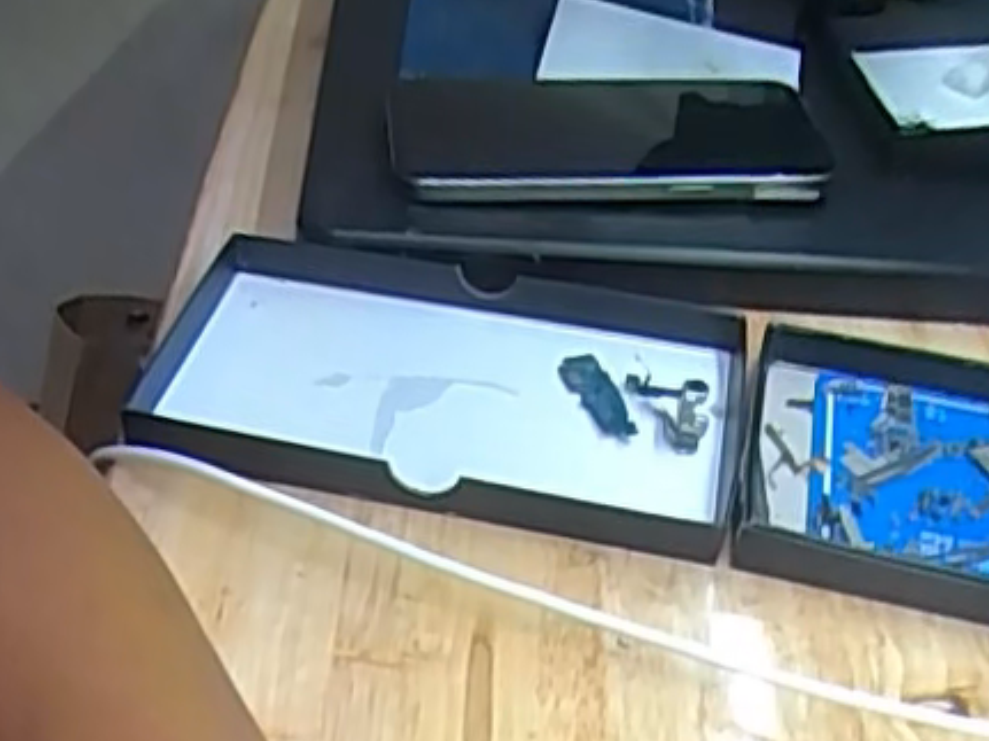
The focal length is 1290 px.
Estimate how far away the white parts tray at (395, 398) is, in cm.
39.8
